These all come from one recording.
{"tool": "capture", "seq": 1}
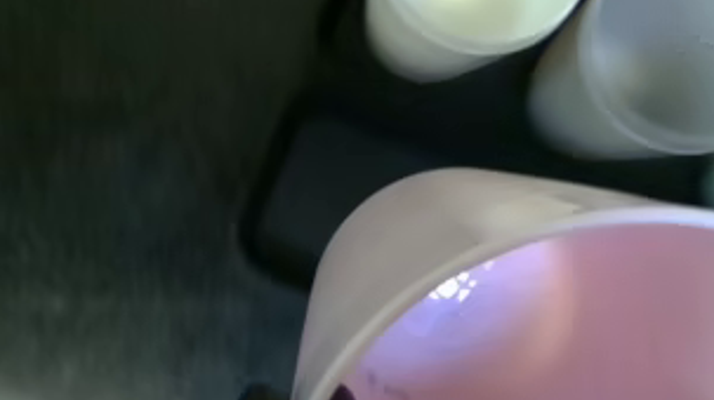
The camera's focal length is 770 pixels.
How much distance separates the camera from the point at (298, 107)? Seen from the camera, the point at (298, 107) lies at a depth of 347 mm.
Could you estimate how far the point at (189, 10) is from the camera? The point at (189, 10) has a depth from the camera of 346 mm.
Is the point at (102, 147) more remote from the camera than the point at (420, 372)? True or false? true
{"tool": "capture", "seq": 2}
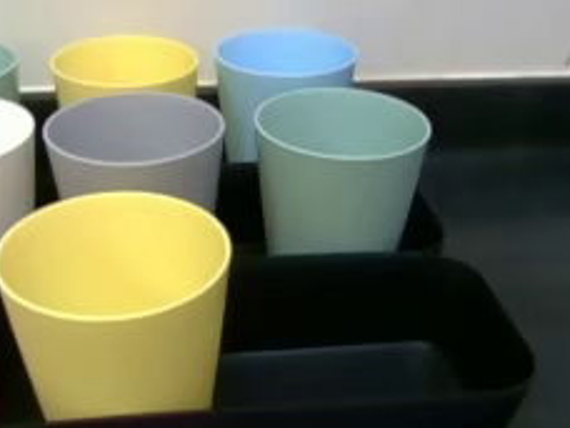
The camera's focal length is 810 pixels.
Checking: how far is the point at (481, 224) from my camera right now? The depth of the point at (481, 224) is 475 mm.
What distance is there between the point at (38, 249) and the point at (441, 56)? The distance of the point at (38, 249) from the point at (441, 56) is about 321 mm.
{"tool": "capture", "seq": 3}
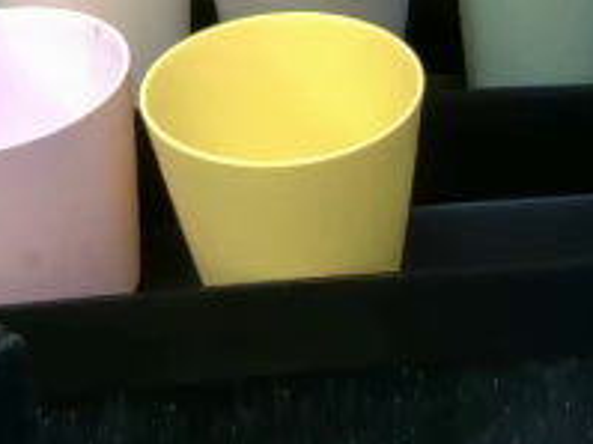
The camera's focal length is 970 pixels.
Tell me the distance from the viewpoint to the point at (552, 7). The camera's distance to the point at (552, 7) comes out to 332 mm.
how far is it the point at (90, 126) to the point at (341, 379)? Measured point to point, the point at (90, 126) and the point at (341, 379) are 106 mm apart.
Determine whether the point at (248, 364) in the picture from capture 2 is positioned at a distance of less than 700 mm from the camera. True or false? true
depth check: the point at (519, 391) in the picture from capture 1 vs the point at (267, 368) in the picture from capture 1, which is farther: Between the point at (519, 391) in the picture from capture 1 and the point at (267, 368) in the picture from capture 1, the one lying at greater depth is the point at (267, 368) in the picture from capture 1.
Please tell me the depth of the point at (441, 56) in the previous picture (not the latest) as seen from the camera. The distance from the camera to the point at (441, 56) in the previous picture (not the latest) is 520 mm.
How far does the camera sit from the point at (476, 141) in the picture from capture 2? Relative to the camera, the point at (476, 141) in the picture from capture 2 sits at a depth of 544 mm.
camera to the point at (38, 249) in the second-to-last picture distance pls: From the look of it, the point at (38, 249) in the second-to-last picture is 281 mm from the camera.
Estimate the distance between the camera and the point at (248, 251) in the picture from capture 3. In camera coordinates, the point at (248, 251) in the picture from capture 3 has a depth of 270 mm.
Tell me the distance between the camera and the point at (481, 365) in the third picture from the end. From the lens, the point at (481, 365) in the third picture from the end is about 166 mm away.
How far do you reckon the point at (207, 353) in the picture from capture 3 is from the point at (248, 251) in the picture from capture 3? Measured point to point, the point at (207, 353) in the picture from capture 3 and the point at (248, 251) in the picture from capture 3 are 39 mm apart.
